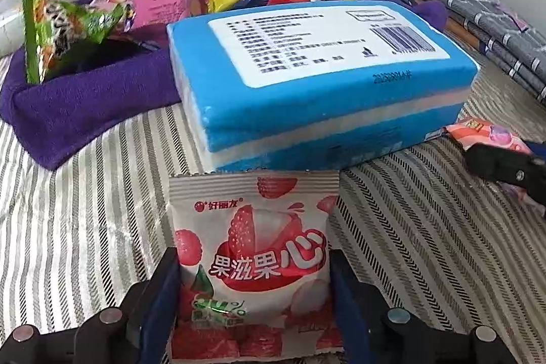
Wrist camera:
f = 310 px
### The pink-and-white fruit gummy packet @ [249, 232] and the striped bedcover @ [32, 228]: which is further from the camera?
The striped bedcover

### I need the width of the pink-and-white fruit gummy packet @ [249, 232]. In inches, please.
2.0 in

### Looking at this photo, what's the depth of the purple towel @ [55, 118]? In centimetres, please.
15.7 cm

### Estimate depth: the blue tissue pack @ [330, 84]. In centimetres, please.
11.2 cm

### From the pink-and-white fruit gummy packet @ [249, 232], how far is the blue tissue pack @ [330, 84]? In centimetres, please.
6.2 cm

